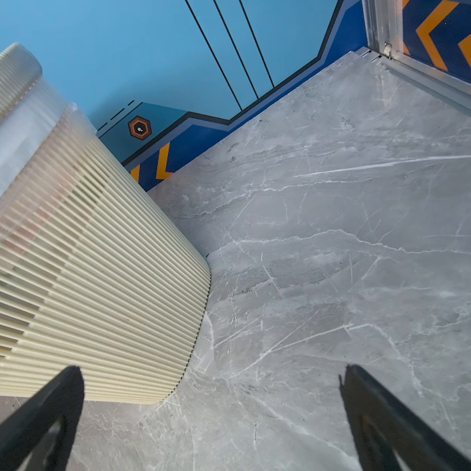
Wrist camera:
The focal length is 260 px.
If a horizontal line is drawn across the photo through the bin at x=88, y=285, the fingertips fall below it.
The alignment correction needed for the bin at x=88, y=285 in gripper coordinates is 9.8 cm to the left and 4.8 cm down.
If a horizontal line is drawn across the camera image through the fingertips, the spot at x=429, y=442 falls below it.
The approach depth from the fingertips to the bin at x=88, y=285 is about 11.2 cm.
